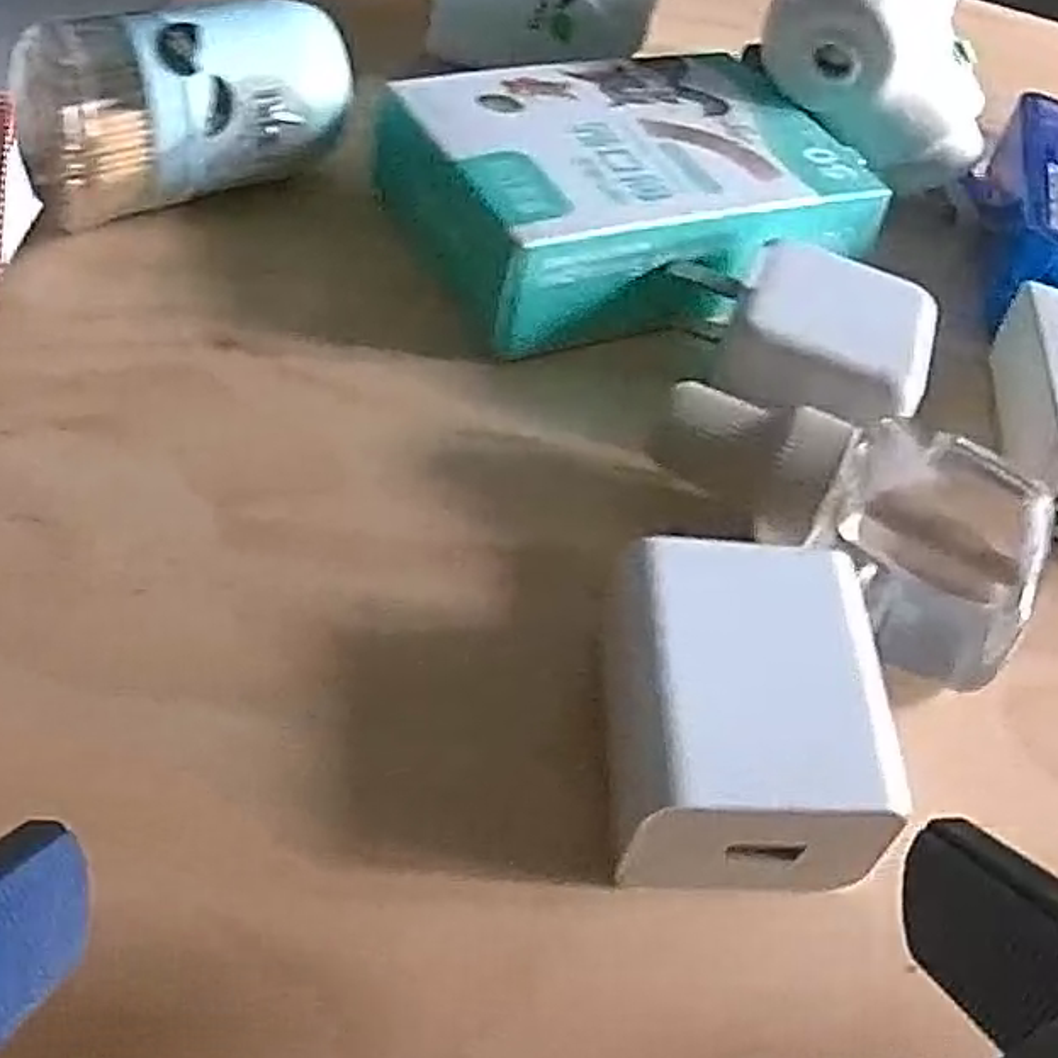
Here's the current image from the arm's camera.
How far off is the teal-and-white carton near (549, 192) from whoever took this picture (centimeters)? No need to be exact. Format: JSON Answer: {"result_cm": 25}
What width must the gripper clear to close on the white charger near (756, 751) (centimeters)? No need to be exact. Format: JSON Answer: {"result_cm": 4}
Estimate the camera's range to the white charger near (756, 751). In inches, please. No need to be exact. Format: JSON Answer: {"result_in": 7}
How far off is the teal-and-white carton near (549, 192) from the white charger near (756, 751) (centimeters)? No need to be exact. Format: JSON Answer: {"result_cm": 13}
